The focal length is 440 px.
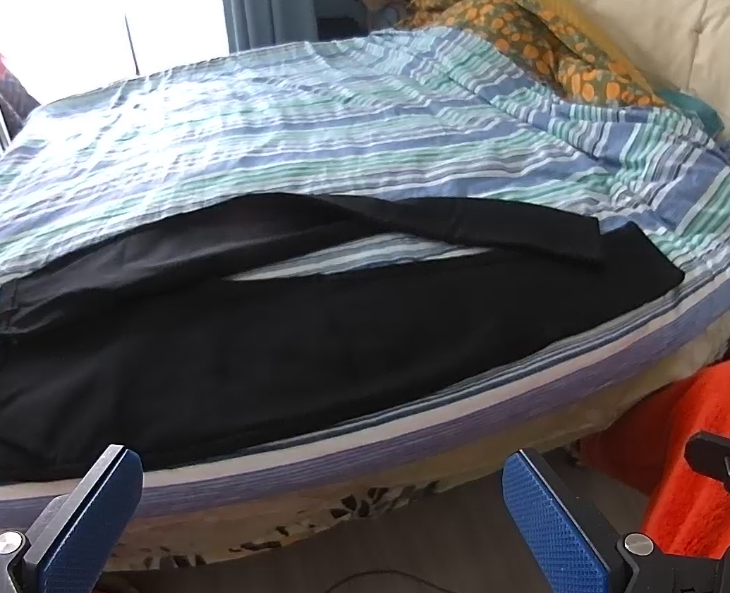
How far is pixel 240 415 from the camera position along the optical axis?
0.363 meters

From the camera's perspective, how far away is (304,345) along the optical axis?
16.82 inches

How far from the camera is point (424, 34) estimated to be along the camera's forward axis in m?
1.267

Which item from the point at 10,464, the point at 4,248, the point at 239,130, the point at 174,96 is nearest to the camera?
the point at 10,464

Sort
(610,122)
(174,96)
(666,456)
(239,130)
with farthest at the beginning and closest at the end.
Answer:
1. (174,96)
2. (239,130)
3. (610,122)
4. (666,456)

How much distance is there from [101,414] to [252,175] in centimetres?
50.4

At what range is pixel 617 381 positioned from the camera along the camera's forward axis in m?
0.461

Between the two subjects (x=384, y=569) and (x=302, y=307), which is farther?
(x=384, y=569)

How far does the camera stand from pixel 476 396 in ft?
1.306

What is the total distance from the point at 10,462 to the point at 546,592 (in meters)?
0.844

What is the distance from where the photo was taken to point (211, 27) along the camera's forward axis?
2.222m

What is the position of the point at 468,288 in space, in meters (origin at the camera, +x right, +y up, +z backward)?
(0.118, 0.010, -0.489)

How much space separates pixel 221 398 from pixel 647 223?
685mm

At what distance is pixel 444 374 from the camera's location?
405 millimetres

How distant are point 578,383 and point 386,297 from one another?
9.35 inches

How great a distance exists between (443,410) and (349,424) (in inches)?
3.44

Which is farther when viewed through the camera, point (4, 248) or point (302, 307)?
point (4, 248)

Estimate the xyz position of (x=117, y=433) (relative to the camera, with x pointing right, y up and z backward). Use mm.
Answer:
(-220, -122, -331)

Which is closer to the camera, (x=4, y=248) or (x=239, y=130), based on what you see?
(x=4, y=248)

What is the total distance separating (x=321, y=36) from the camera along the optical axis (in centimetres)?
223.7

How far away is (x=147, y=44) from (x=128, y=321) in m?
2.665

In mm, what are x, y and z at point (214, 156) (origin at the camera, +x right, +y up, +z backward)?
(-292, 283, -799)

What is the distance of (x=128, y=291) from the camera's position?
0.460m
